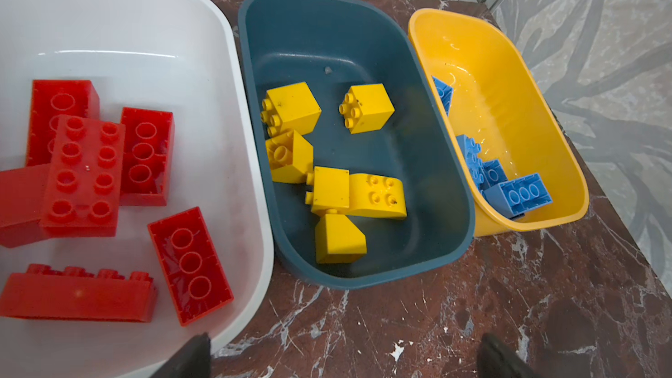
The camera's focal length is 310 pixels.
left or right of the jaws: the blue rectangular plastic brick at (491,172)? right
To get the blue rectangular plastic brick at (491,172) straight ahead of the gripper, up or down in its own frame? down
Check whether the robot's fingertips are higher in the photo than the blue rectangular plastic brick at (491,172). no
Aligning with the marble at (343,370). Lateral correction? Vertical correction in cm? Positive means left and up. (-0.2, -13.0)
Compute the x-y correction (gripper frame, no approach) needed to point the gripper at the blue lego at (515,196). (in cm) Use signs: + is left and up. (-17.3, -6.2)
